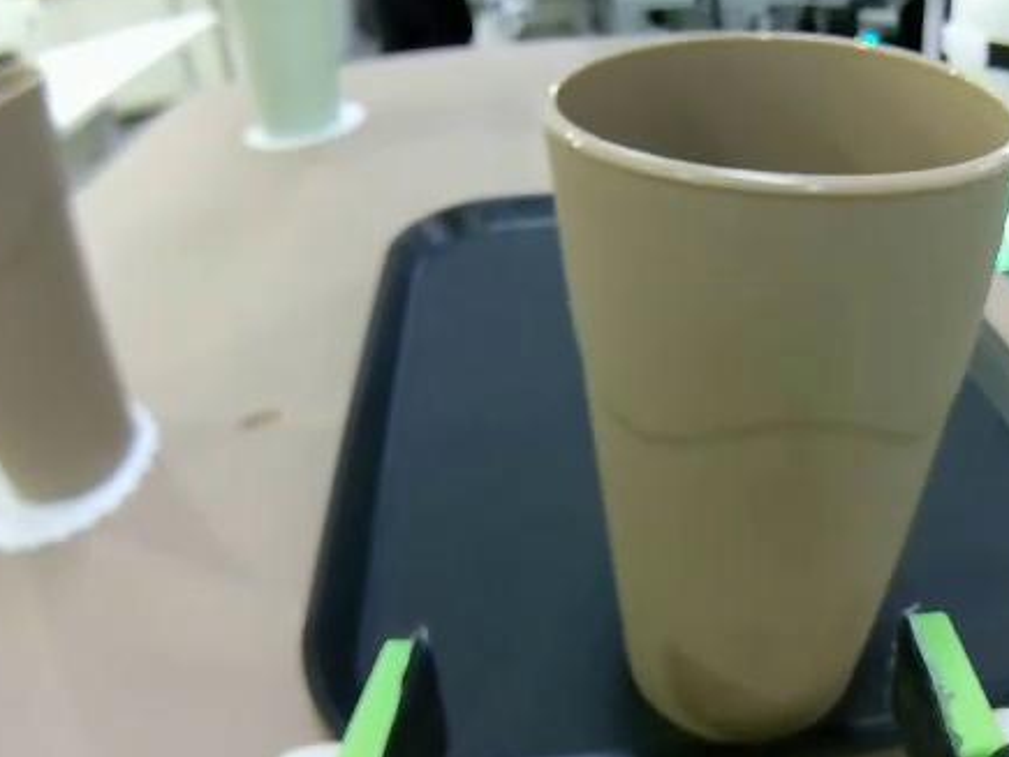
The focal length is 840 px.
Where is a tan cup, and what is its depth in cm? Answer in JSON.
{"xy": [783, 204], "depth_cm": 10.6}
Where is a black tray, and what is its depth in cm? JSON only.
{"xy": [464, 531], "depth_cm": 27.5}
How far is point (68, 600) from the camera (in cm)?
25.0
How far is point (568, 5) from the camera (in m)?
2.352
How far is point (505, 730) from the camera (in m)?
0.212
